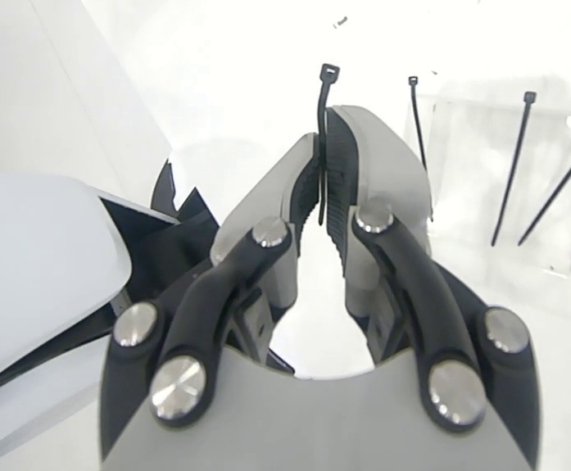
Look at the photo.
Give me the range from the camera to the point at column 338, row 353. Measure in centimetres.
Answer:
Roughly 30.6 cm.
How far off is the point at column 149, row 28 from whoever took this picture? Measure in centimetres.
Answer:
I'd say 33.8 cm.
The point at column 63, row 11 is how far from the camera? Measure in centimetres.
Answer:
168.0 cm, roughly.
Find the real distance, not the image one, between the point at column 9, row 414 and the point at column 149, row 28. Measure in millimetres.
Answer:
I get 338 mm.
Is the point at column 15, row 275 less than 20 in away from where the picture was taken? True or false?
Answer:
true
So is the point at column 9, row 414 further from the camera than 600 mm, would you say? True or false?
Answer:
false
